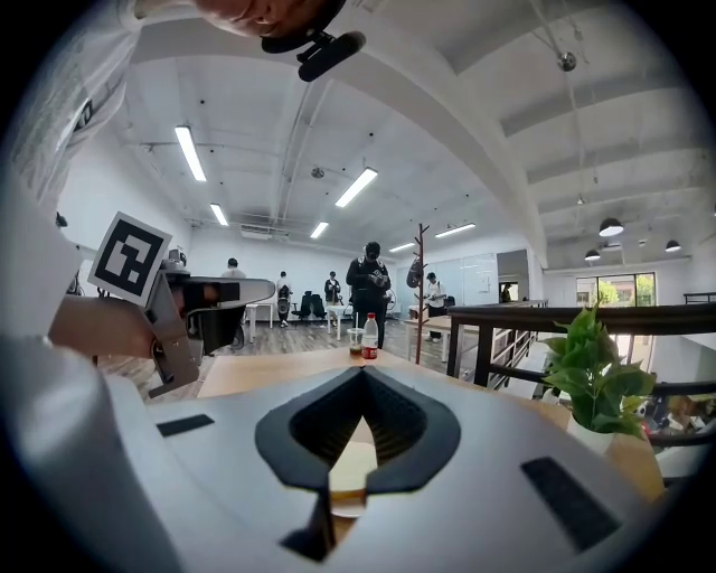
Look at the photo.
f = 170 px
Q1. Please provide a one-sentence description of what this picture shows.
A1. A fisheye view over a gripper shows a large white room with several people standing in it, a wooden table holding a bottle and a cup, and a leafy green plant on the right.

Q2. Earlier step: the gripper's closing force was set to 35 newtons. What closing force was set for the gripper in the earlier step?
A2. The gripper's closing force was set to 35 newtons.

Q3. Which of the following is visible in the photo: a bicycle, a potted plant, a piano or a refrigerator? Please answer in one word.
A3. Plant

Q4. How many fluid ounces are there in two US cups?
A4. 16 fluid ounces

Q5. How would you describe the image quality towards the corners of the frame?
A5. The corners fade to black because of the wide fisheye view.

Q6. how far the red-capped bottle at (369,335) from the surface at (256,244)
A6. The distance is about 5.70 m.

